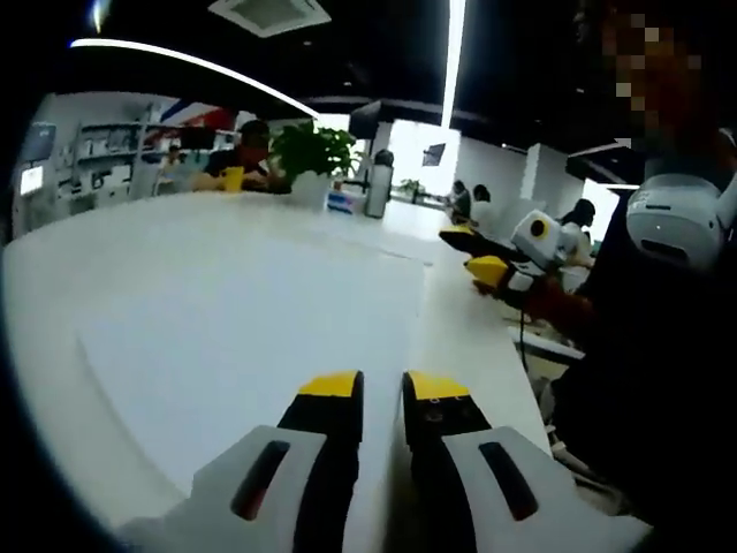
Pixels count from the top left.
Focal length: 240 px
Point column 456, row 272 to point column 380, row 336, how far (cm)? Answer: 27.0 centimetres
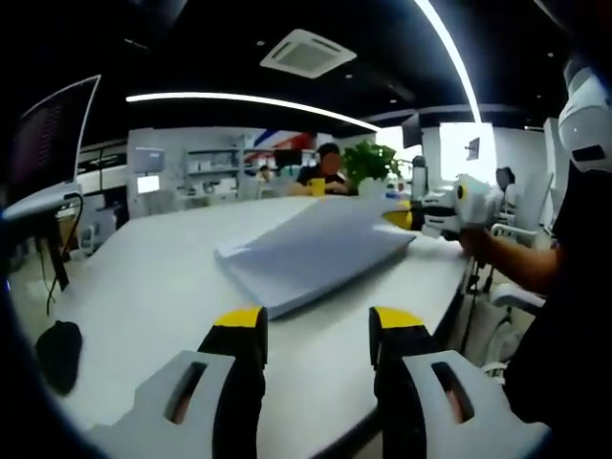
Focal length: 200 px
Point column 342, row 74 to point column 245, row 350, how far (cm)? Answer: 400.1 centimetres
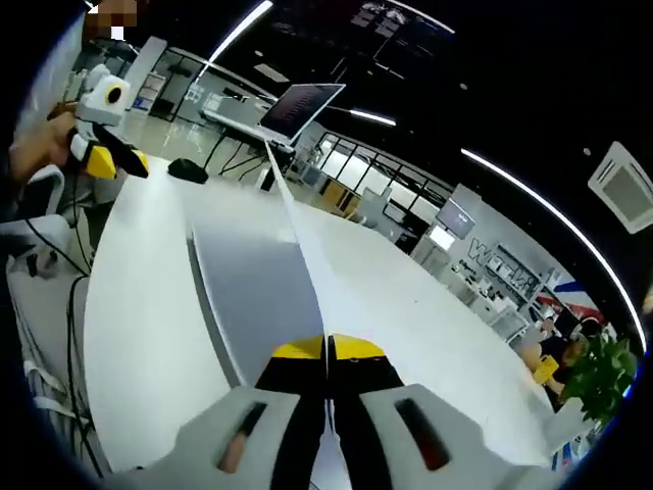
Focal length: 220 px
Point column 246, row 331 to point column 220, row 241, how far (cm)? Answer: 13.3 centimetres
